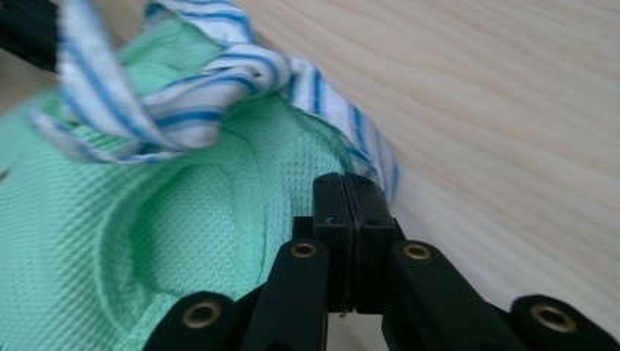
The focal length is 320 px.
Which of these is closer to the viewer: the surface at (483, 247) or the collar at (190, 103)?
The collar at (190, 103).
